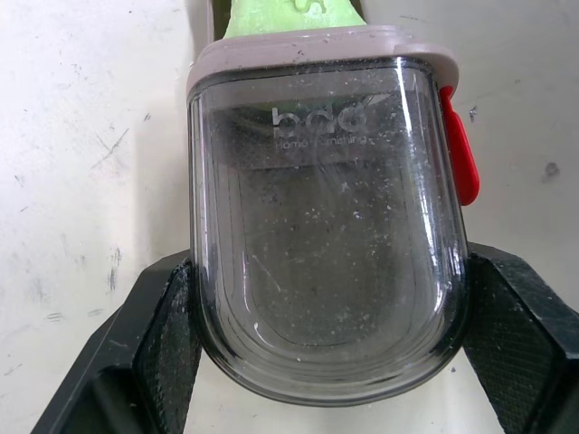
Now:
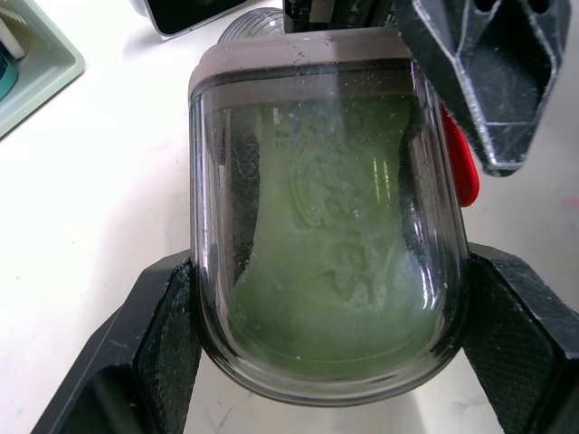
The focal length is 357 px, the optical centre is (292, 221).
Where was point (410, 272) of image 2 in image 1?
moved
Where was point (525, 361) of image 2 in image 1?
on the gripper
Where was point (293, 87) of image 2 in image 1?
moved
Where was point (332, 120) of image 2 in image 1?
moved
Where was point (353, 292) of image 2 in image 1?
moved
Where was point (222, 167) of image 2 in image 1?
moved
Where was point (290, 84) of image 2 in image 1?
moved
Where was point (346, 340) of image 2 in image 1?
moved
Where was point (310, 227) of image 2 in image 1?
moved
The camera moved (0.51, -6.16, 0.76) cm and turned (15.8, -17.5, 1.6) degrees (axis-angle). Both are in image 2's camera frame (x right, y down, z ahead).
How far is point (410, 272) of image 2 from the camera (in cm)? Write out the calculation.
Match in image 1: it moved, so can't triangulate
Depth by eye ≈ 7.5 cm
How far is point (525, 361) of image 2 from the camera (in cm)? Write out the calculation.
Match in image 1: it moves with the camera, so can't triangulate
Depth by eye ≈ 6.3 cm
